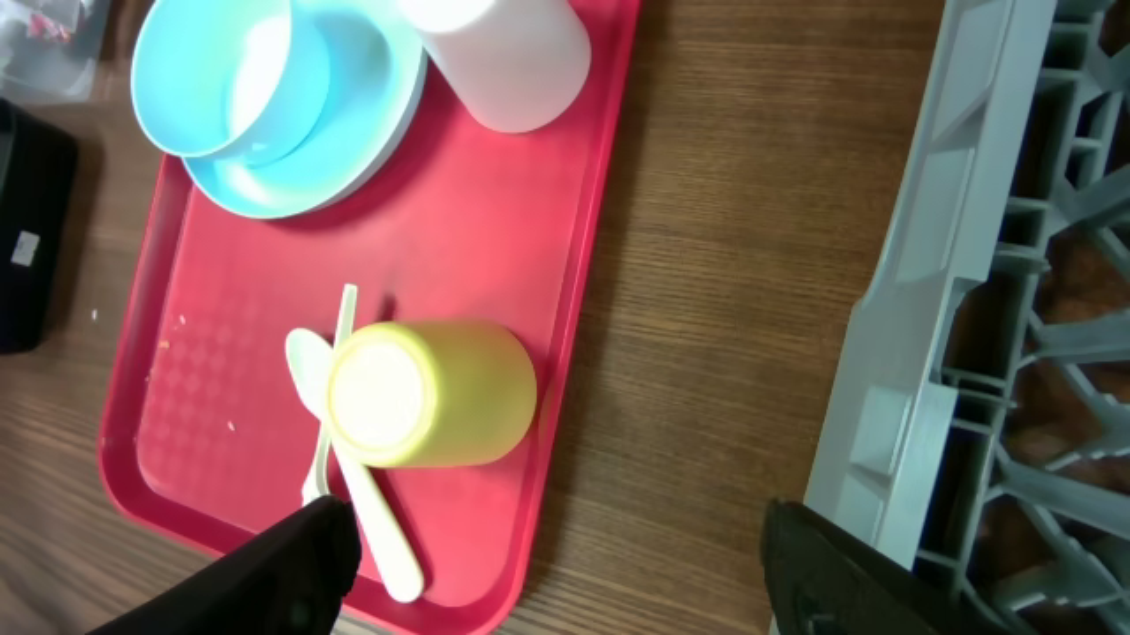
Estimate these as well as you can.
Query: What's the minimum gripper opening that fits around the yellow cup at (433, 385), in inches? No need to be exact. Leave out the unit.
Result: 2
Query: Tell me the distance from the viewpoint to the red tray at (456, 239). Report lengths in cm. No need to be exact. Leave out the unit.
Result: 31
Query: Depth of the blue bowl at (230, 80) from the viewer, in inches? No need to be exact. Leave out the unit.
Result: 14
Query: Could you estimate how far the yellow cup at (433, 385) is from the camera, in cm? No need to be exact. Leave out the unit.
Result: 21
